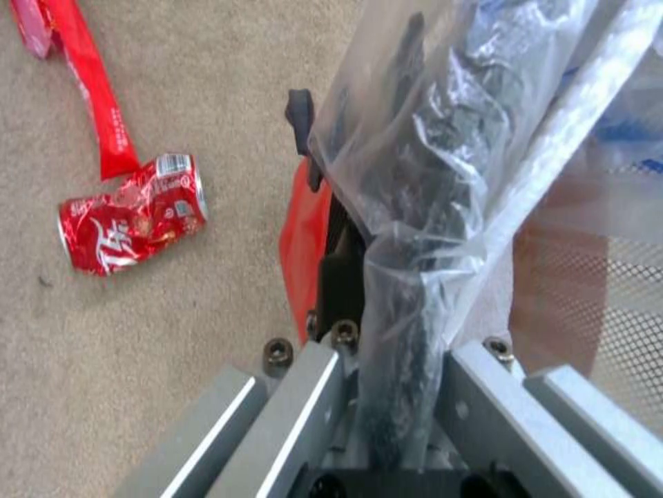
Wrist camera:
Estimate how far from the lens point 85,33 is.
12.5 inches
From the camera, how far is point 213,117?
15.1 inches
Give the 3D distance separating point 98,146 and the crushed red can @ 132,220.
3.0 inches
